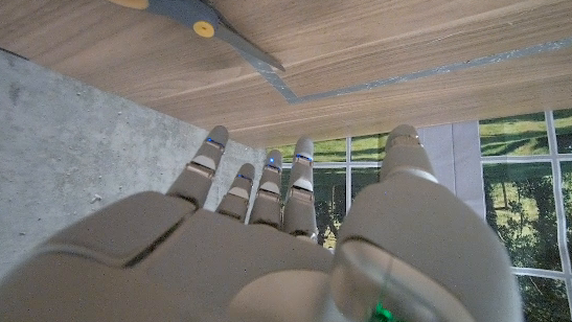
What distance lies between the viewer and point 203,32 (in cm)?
20.8

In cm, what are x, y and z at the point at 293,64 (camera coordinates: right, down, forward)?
(1.0, -10.4, 27.6)

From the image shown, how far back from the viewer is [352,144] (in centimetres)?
57.8

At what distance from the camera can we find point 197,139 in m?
0.484

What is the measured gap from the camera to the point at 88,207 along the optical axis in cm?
31.2

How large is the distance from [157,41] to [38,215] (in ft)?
0.723

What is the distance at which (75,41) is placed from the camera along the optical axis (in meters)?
0.246

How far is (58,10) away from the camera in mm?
209

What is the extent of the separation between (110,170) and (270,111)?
0.246 m

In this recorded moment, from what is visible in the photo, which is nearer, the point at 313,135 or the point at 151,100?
the point at 151,100

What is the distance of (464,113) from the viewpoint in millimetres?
431

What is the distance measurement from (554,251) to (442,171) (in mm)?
221

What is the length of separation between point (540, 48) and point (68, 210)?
22.43 inches

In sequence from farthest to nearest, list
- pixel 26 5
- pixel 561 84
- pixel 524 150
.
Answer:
pixel 524 150, pixel 561 84, pixel 26 5

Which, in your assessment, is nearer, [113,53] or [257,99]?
[113,53]

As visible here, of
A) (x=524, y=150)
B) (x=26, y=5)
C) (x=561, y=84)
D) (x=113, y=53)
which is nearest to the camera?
(x=26, y=5)

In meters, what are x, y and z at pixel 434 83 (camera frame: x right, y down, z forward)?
(0.209, -0.101, 0.317)

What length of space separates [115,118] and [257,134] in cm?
25.7

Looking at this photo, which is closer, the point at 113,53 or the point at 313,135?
the point at 113,53

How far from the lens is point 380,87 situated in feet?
1.077

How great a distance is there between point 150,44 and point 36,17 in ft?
0.266

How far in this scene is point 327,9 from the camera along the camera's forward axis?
0.656 ft

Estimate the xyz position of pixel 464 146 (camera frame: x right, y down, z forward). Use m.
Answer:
(0.385, -0.028, 0.475)
